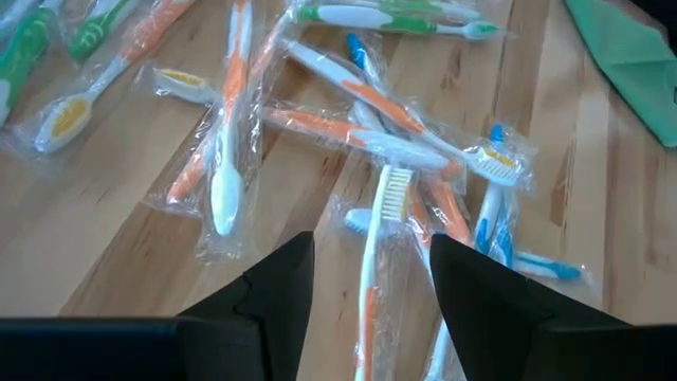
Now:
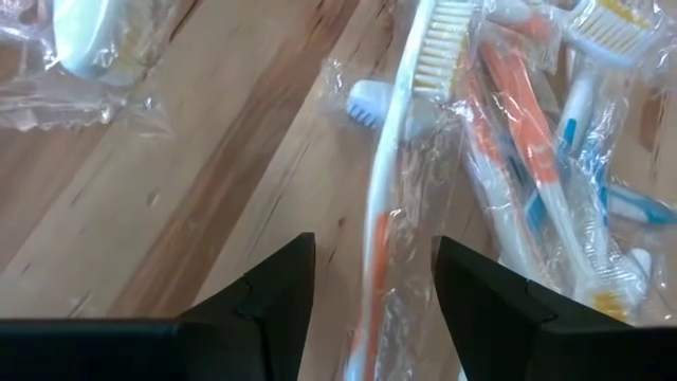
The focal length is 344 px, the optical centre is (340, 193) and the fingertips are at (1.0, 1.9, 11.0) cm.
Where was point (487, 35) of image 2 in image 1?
[423, 176]
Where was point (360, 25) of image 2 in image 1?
[349, 170]
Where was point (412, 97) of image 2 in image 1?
[381, 221]
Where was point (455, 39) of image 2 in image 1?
[402, 190]
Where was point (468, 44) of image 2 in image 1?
[410, 188]
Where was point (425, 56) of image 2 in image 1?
[386, 200]
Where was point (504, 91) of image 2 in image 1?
[438, 207]
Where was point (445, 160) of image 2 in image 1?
[403, 255]
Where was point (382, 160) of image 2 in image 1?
[367, 255]
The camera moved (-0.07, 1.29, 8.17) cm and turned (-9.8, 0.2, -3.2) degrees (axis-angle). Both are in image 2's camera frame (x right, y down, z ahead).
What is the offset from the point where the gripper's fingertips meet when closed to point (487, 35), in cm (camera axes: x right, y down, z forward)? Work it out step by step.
Same point in image 1: (423, 176)
Lens distortion: small
With the camera's turn undone = (423, 176) rotated by (9.8, -0.2, 3.2) degrees = (426, 121)
Disparity in y = 121 − 35 = 86 px
Pixels from centre = 121 − 193 = -72 px
Depth = (focal length × move down − pixels from centre × move ahead) / disparity = (344 × 1.29 − (-72) × 8.17) / 86 = (443.76 − (-588.24)) / 86 = 1032 / 86 = 12.0 cm
Right of the camera = (x − centre x) × depth / focal length = (487 − 340) × 12.0 / 344 = 5.1 cm
Down from the camera = (y − centre y) × depth / focal length = (35 − 193) × 12.0 / 344 = -5.5 cm
From the fingertips = (right, down, depth) − fingertips = (5.1, -5.5, 12.0) − (1.0, 1.9, 11.0) = (4.1, -7.4, 1.0) cm
Would the fingertips close on that exact spot? no
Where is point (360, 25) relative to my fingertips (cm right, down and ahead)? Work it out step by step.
Same point in image 1: (349, 170)
Lens distortion: small
With the camera's turn undone = (349, 170) rotated by (9.8, -0.2, 3.2) degrees = (351, 110)
Disparity in y = 110 − 25 = 85 px
Pixels from centre = 110 − 193 = -83 px
Depth = (focal length × move down − pixels from centre × move ahead) / disparity = (344 × 1.29 − (-83) × 8.17) / 85 = (443.76 − (-678.11)) / 85 = 1121.87 / 85 = 13.2 cm
Right of the camera = (x − centre x) × depth / focal length = (360 − 340) × 13.2 / 344 = 0.8 cm
Down from the camera = (y − centre y) × depth / focal length = (25 − 193) × 13.2 / 344 = -6.4 cm
From the fingertips = (right, down, depth) − fingertips = (0.8, -6.4, 13.2) − (1.0, 1.9, 11.0) = (-0.2, -8.3, 2.2) cm
Would the fingertips close on that exact spot? no
